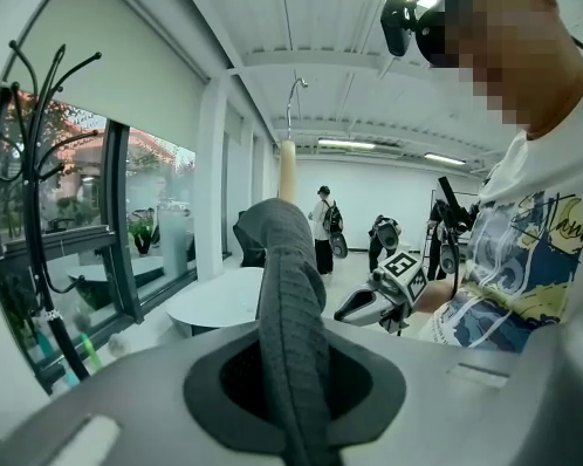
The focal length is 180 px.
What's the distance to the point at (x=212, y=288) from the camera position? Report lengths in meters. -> 1.384 meters.
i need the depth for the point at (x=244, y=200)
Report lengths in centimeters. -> 248.8 centimeters.
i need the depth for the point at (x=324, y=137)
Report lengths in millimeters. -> 3232 millimeters.
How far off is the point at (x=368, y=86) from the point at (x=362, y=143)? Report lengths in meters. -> 1.377 meters.
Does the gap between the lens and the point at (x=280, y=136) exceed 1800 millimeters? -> Yes.
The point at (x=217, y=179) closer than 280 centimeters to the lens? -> Yes.
